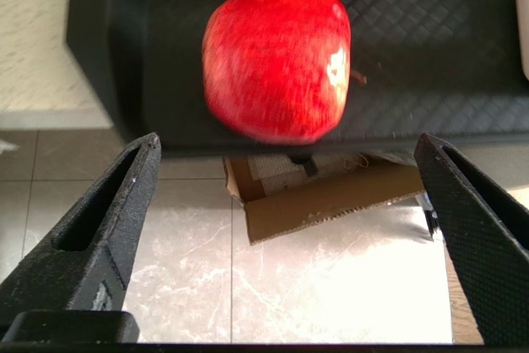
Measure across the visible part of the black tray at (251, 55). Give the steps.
Real size ≈ 27.4 cm
Edges: (74, 55), (519, 55)
Size in pixels = 519 - 74 = 445 px
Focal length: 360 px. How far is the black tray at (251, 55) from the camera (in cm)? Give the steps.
Depth = focal length · real size / size in pixels = 360 · 27.4 / 445 = 22.2 cm
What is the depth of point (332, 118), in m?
0.167
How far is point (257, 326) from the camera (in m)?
1.008
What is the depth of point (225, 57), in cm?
15.9
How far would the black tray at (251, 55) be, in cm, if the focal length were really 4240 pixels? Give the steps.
Depth = focal length · real size / size in pixels = 4240 · 27.4 / 445 = 261.1 cm
